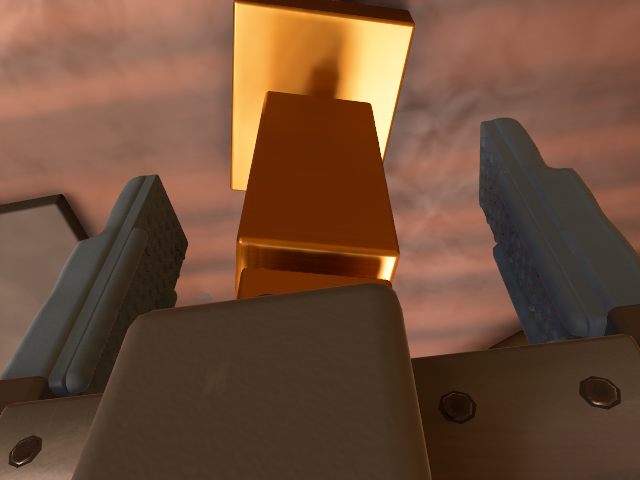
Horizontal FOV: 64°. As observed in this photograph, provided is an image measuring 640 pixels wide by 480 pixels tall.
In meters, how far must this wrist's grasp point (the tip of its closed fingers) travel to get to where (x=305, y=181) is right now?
0.023

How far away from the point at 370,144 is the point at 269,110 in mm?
47

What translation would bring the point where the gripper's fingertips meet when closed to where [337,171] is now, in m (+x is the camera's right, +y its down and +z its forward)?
(0.006, -0.009, 0.030)

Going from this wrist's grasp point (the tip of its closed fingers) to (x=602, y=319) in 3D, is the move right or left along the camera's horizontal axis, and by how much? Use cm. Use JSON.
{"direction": "right", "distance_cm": 4.7}

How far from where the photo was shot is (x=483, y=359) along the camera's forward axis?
72 millimetres

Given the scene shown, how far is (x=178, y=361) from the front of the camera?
0.171ft

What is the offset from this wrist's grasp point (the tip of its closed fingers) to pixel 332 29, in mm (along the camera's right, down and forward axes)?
(6, -88, 96)

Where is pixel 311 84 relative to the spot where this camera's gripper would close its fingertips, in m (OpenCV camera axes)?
(-0.005, -0.066, 0.113)

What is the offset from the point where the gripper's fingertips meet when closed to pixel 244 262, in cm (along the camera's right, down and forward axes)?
(-2.4, 2.3, -0.1)

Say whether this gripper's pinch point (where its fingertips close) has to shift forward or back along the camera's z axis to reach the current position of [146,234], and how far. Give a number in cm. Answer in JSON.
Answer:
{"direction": "back", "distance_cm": 2.3}

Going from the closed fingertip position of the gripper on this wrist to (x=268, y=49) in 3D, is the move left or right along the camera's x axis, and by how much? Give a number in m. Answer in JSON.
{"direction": "left", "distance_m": 0.027}

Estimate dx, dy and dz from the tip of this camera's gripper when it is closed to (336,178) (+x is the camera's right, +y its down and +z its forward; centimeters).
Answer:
(0.5, -0.6, 2.6)

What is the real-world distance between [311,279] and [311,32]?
0.511 feet

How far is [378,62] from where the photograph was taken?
0.865 ft

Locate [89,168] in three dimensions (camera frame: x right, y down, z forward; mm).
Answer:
(-149, -46, 332)

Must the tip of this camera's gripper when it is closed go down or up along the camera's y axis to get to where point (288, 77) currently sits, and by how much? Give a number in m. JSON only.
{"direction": "up", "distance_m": 0.069}

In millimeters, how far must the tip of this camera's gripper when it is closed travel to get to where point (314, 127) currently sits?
63

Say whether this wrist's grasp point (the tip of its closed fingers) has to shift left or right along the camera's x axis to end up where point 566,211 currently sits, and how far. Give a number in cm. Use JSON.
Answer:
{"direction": "right", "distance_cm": 5.1}

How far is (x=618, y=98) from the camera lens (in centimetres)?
30.3

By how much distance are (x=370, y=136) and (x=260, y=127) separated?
0.045 meters
